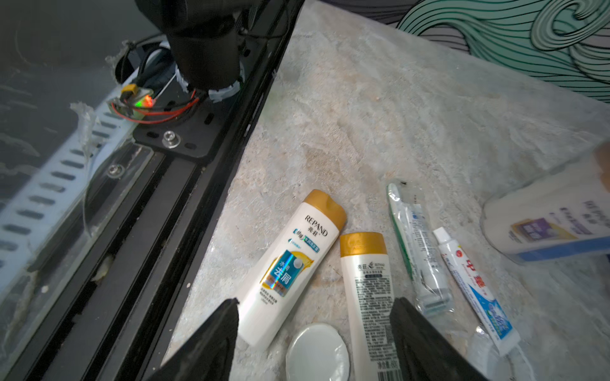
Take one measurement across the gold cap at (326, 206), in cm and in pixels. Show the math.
True size ≈ 4.2 cm
Edges: (309, 193), (345, 221)
Size in the image = √((345 - 309)² + (221 - 193)²) = 46 px
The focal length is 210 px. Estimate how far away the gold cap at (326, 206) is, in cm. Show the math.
Depth = focal length × true size / size in the image = 210 × 4.2 / 46 = 19.2 cm
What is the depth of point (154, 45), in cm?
25.8
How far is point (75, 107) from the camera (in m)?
0.211
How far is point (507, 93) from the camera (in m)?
0.407
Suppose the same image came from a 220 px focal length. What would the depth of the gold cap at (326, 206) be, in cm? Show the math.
Depth = focal length × true size / size in the image = 220 × 4.2 / 46 = 20.1 cm
